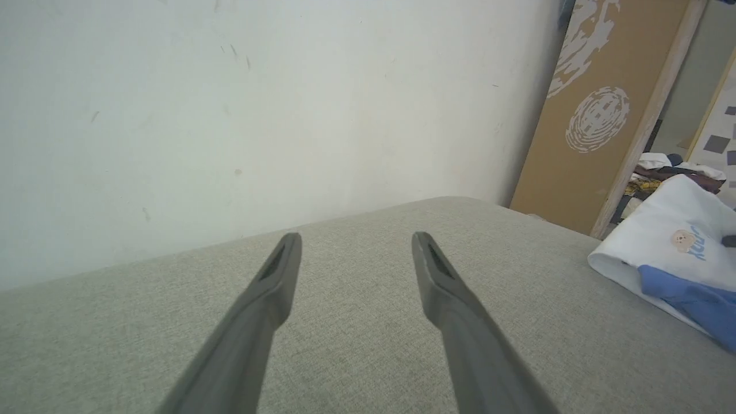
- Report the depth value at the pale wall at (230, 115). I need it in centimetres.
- Close to 40 centimetres.
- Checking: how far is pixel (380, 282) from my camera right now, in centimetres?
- Maybe 24 centimetres.
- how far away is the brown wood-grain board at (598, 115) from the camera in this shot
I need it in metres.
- It's 0.74 metres away.
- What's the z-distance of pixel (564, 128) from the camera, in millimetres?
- Roughly 814 millimetres.
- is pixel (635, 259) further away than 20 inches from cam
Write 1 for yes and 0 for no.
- 0
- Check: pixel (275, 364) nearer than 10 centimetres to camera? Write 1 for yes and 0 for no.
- 0
